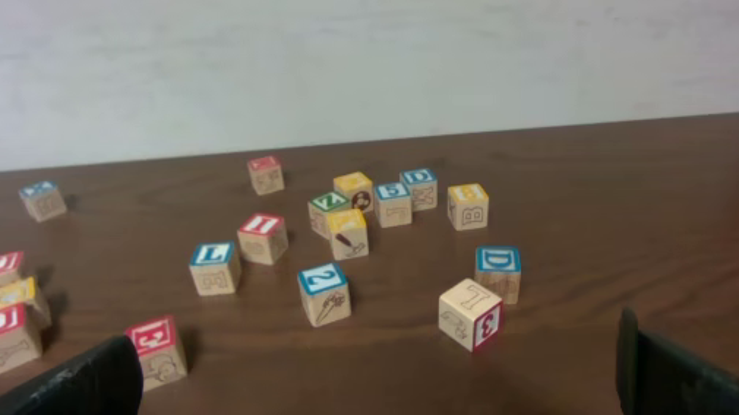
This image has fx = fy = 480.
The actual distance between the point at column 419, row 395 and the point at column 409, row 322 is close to 0.064 meters.
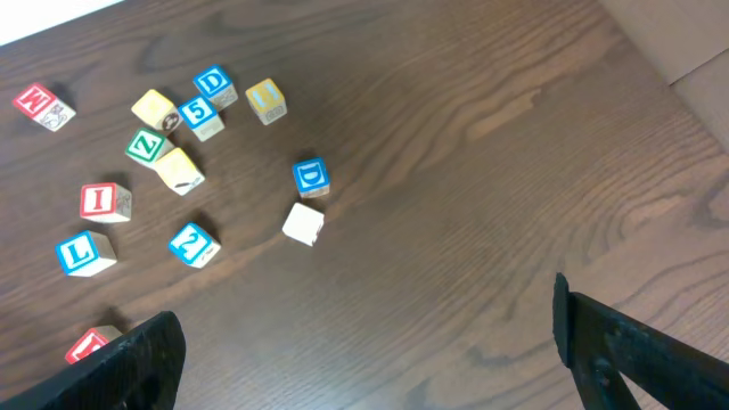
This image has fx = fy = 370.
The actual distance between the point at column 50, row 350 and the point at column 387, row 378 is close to 0.318 meters.
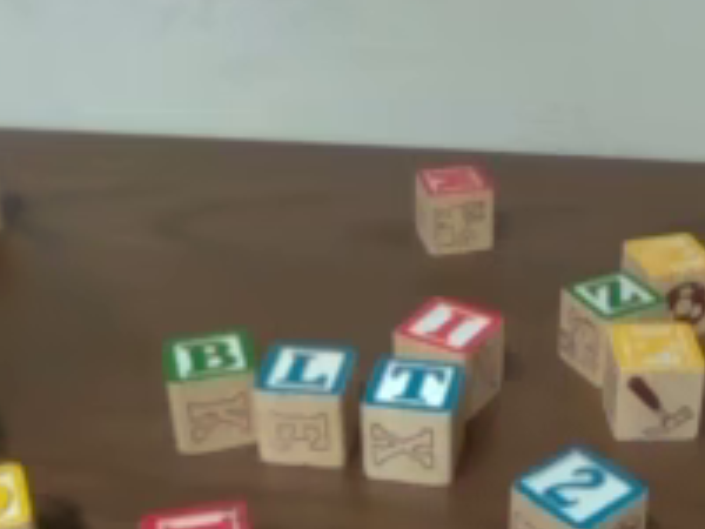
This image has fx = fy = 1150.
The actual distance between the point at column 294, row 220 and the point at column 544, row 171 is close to 0.137 meters.
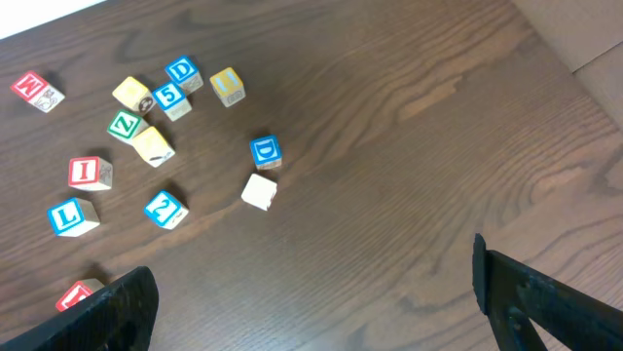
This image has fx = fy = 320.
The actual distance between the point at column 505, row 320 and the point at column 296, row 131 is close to 0.351 meters.
